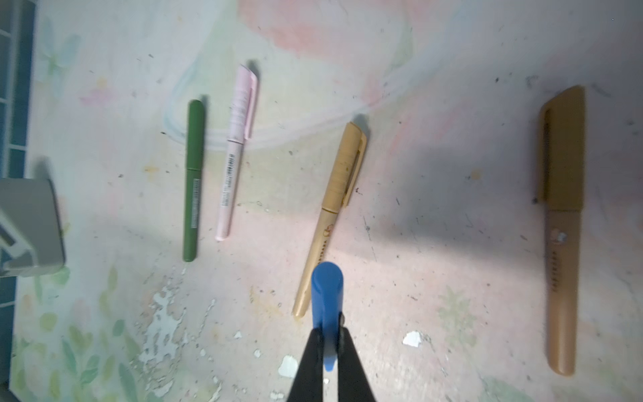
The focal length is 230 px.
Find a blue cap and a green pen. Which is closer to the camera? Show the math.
Blue cap: pixel (327, 292), depth ≈ 8.5 cm
Green pen: pixel (193, 181), depth ≈ 20.9 cm
Compare the depths: 8.5 < 20.9
Closer to the camera: blue cap
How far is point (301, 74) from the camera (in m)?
0.178
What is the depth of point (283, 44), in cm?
18.4
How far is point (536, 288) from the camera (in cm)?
12.8
